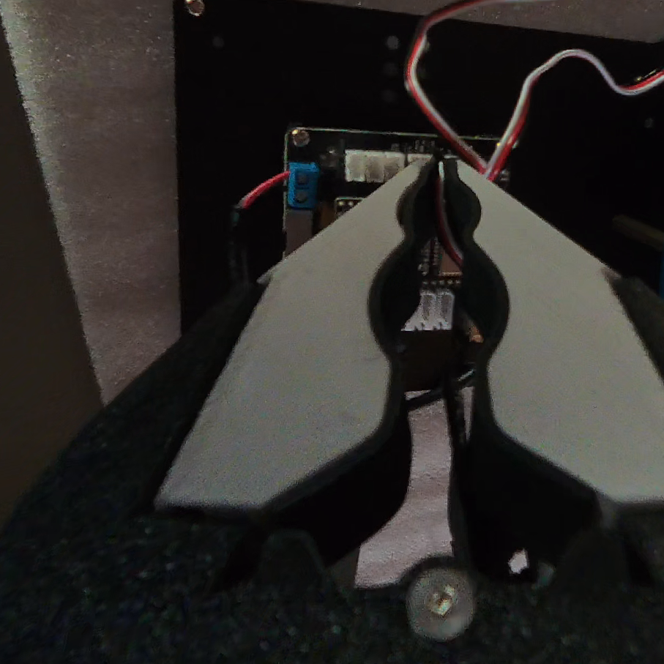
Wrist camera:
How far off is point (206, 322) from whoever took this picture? roughly 93 mm
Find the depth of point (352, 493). roughly 74 mm
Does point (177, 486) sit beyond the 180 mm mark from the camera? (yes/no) no
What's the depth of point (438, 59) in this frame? roughly 173 mm
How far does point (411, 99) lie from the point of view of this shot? roughly 178 mm
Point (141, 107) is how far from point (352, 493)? roughly 149 mm
